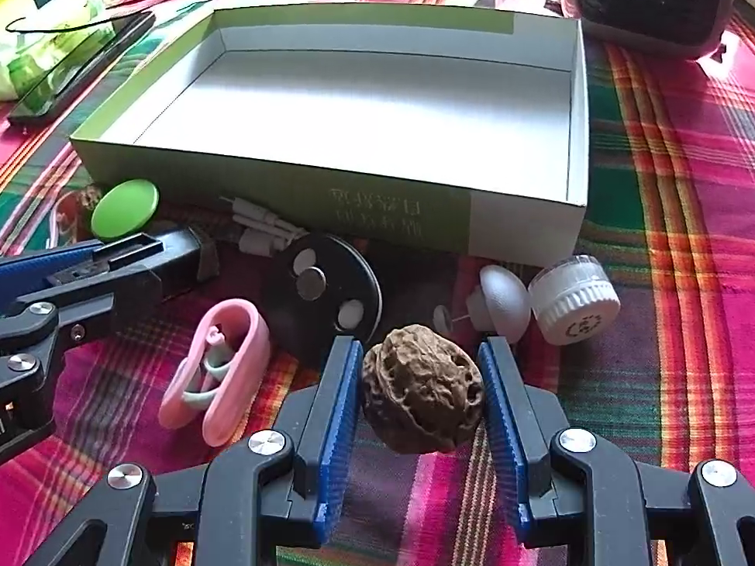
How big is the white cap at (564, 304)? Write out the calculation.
Physical span ≈ 2.6 cm
Opposite edges: (535, 318), (611, 283)
Apparent span = √((611 − 535)² + (318 − 283)²) = 84 px
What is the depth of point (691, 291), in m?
0.160
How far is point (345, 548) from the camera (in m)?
0.113
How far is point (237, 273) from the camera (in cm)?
17.9
